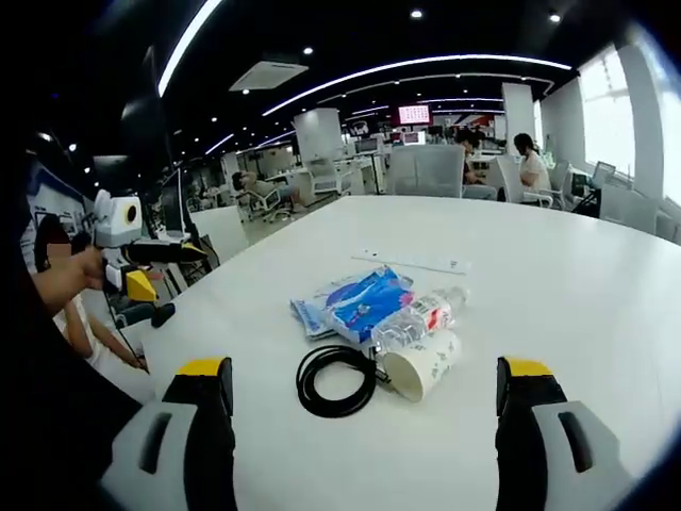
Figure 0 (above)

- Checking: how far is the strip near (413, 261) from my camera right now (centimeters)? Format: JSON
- {"result_cm": 54.2}
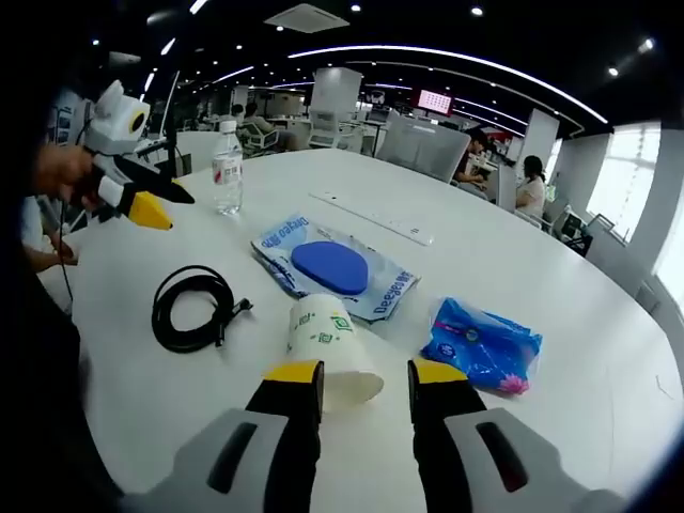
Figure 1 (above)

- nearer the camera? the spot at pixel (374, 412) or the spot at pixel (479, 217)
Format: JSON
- {"result": "spot at pixel (374, 412)"}
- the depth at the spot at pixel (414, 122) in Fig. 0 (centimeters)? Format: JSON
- {"result_cm": 275.1}
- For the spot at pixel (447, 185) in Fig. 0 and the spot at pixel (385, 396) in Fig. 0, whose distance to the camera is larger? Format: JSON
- {"result": "spot at pixel (447, 185) in Fig. 0"}
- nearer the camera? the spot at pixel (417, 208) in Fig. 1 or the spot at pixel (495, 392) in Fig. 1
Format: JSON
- {"result": "spot at pixel (495, 392) in Fig. 1"}
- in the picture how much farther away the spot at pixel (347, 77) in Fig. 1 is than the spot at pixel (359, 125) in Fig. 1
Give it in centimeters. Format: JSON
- {"result_cm": 77.0}
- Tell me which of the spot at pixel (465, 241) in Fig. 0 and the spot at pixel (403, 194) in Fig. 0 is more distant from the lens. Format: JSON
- {"result": "spot at pixel (403, 194) in Fig. 0"}
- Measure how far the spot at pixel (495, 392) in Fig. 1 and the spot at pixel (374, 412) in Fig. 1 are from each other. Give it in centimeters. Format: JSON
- {"result_cm": 14.0}
